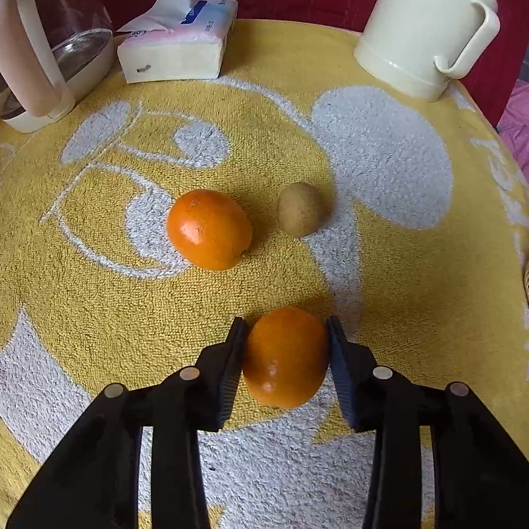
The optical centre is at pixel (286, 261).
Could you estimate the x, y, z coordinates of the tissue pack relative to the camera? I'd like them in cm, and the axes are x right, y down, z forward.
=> (-9.0, -17.1, 14.4)
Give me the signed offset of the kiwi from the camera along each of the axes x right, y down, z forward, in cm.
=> (0.8, -2.4, 13.1)
